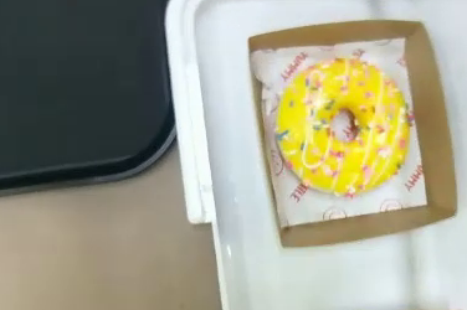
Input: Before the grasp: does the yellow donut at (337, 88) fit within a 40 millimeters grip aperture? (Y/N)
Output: N
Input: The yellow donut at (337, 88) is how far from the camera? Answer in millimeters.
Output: 283
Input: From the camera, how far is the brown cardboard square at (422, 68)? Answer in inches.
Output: 12.0
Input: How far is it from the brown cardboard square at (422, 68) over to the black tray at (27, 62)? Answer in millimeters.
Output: 300
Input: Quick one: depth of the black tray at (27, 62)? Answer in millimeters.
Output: 310
